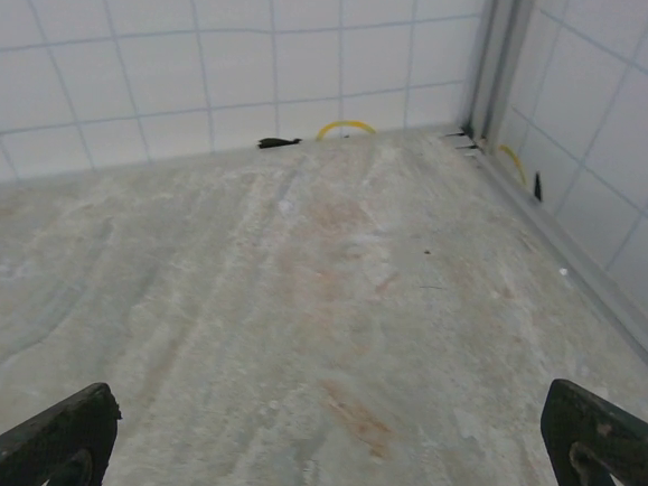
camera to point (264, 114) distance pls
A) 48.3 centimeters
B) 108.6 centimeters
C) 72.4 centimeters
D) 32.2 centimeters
A
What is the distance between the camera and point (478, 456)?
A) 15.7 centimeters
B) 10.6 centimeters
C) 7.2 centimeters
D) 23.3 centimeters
D
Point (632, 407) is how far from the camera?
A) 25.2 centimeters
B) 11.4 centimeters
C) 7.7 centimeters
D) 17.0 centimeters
A
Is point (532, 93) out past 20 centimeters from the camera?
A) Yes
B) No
A
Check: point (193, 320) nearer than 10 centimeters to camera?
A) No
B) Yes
A
